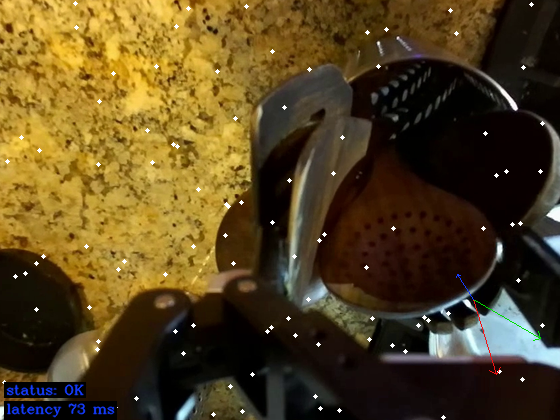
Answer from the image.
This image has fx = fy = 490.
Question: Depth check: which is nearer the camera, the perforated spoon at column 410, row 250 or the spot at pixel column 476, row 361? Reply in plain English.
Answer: Depth-wise, of the perforated spoon at column 410, row 250 and the spot at pixel column 476, row 361, the nearer is the spot at pixel column 476, row 361.

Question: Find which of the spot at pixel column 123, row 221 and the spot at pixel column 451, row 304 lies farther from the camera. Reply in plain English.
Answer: Of the pair the spot at pixel column 123, row 221 and the spot at pixel column 451, row 304, the one farther out is the spot at pixel column 123, row 221.

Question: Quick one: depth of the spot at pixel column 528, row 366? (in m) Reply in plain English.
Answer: The spot at pixel column 528, row 366 is at a depth of 0.092 meters.

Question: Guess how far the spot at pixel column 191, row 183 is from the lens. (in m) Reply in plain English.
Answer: From where the picture was taken, the spot at pixel column 191, row 183 is about 0.496 meters away.

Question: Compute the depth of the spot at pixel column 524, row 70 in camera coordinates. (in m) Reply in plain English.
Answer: Looking through the camera, the spot at pixel column 524, row 70 is about 0.389 meters away.

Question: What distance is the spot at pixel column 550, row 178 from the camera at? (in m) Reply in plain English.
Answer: The spot at pixel column 550, row 178 is at a depth of 0.209 meters.

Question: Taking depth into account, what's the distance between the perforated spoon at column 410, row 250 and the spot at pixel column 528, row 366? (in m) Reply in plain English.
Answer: In the real scene, the perforated spoon at column 410, row 250 and the spot at pixel column 528, row 366 are separated by 0.139 meters, point to point.

